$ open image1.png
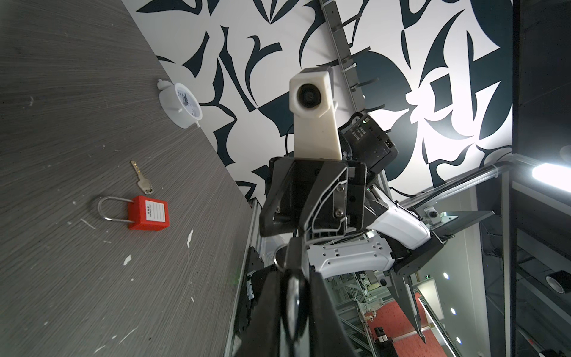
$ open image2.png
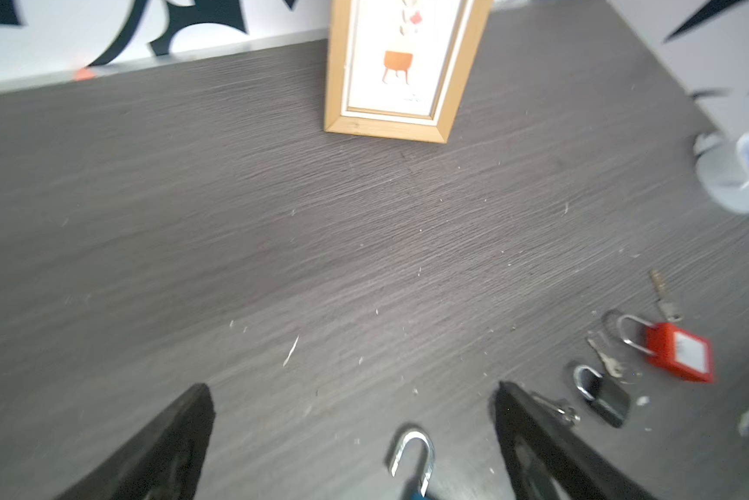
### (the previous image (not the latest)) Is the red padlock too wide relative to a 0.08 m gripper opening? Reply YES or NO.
NO.

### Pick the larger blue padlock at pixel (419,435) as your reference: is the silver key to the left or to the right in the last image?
Right.

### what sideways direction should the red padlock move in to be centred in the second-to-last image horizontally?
Right.

